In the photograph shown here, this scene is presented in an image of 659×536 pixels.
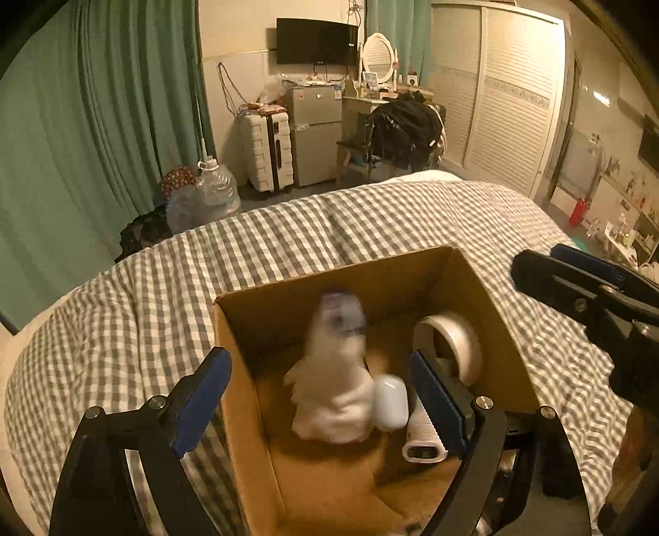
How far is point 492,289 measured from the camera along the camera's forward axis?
320 mm

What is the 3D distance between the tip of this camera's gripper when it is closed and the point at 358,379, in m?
0.078

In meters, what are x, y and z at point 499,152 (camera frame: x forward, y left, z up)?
(1.715, -1.688, 1.216)

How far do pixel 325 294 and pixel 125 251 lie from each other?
1844mm

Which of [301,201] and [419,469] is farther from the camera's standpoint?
[301,201]

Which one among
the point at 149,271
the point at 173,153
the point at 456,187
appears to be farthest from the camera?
the point at 173,153

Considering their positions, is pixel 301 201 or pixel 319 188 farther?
pixel 319 188

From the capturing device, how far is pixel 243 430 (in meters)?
0.151

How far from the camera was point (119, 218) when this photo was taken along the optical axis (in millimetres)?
1494

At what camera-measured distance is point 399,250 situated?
36.4 centimetres

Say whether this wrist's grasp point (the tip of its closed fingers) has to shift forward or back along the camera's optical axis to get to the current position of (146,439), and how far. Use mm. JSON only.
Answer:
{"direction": "back", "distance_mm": 80}

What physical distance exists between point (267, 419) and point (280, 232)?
0.257m

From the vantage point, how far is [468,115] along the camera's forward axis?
1.795 meters

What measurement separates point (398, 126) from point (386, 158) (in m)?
0.204

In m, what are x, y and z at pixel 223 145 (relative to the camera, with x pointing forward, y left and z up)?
(1.747, 0.793, 1.105)

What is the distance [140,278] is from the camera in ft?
0.977

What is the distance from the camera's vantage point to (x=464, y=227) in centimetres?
42.3

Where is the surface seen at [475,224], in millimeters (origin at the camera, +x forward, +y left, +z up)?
(433, -314, 115)

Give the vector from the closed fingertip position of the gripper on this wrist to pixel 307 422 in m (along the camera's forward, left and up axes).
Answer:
(0.061, 0.011, -0.085)

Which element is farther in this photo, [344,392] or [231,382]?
[344,392]

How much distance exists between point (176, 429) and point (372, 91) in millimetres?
2394

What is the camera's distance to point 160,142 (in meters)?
1.473

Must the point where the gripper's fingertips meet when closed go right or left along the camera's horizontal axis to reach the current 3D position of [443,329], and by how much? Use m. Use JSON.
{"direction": "right", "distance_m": 0.107}

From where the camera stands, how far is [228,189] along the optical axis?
139.8 cm

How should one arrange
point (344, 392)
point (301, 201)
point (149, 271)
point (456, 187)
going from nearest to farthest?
point (344, 392) < point (149, 271) < point (301, 201) < point (456, 187)

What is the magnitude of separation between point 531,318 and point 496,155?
7.763ft

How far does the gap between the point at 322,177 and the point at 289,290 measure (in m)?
1.952
